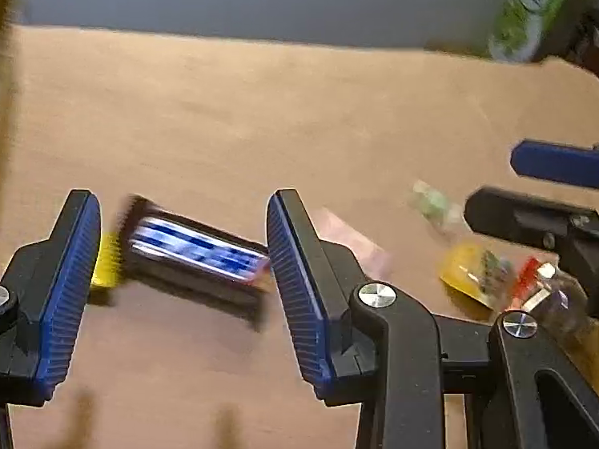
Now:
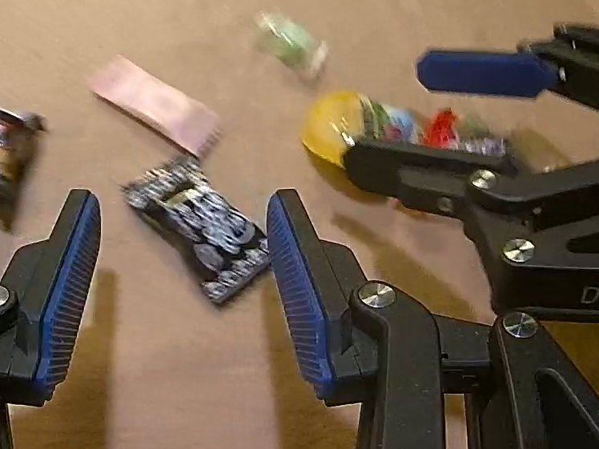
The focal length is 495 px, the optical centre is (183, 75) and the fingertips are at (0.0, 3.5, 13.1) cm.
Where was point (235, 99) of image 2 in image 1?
[399, 244]
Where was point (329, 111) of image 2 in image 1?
[460, 258]
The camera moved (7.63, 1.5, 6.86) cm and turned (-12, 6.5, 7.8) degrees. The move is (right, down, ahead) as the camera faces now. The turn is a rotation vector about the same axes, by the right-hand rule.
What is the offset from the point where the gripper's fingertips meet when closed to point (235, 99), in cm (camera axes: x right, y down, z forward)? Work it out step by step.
In image 1: (399, 244)
Lens distortion: too large to triangulate
Depth ≈ 19.7 cm
Right of the camera = (x - centre x) × depth / focal length = (235 - 183) × 19.7 / 495 = 2.1 cm
Down from the camera = (y - centre y) × depth / focal length = (99 - 75) × 19.7 / 495 = 1.0 cm
Offset = (right, down, depth) - fingertips = (2.1, 1.0, 19.7) - (0.0, 3.5, 13.1) = (2.1, -2.5, 6.6) cm
Is that point where the fingertips would close? no
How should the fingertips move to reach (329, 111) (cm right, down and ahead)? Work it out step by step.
In image 1: (460, 258)
Lens distortion: too large to triangulate
Depth ≈ 18.7 cm
Right of the camera ≈ 5.7 cm
Down from the camera ≈ 1.4 cm
Offset = (right, down, depth) - fingertips = (5.7, 1.4, 18.7) - (0.0, 3.5, 13.1) = (5.7, -2.1, 5.6) cm
Is that point where the fingertips would close? no
